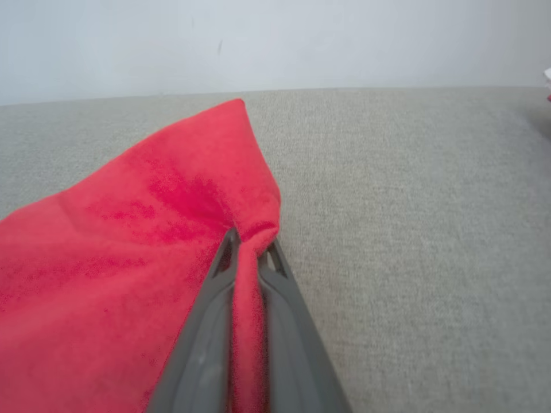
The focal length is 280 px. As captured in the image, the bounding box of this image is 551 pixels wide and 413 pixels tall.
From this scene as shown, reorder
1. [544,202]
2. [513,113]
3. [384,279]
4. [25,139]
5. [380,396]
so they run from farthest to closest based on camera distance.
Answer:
[25,139], [513,113], [544,202], [384,279], [380,396]

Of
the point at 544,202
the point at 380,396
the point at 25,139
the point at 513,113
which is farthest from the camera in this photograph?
the point at 25,139

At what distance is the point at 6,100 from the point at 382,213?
27.96 inches

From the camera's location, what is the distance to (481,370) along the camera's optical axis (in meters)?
0.107

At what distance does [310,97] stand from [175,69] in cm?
29.5

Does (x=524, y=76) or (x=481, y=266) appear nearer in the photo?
(x=481, y=266)

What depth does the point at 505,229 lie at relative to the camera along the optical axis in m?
0.151

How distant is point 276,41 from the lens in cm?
42.3

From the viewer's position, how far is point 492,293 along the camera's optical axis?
128 millimetres

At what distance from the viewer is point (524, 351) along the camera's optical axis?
11.1cm

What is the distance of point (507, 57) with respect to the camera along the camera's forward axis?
0.406m

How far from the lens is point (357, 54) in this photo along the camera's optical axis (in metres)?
0.425

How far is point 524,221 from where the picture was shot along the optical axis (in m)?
0.154

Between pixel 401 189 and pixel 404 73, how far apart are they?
13.28 inches

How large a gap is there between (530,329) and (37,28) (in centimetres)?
66.6

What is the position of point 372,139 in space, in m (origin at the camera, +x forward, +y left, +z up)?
(0.214, -0.070, 0.048)

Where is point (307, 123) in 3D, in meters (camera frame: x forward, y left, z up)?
(0.237, -0.026, 0.067)

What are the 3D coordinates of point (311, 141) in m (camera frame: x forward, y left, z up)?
(0.218, -0.027, 0.048)

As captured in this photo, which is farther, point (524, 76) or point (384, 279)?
point (524, 76)

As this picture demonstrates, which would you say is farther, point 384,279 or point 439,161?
point 439,161

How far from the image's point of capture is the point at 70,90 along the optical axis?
19.49 inches

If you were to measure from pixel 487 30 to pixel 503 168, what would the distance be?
322mm

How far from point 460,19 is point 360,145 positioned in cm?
32.0
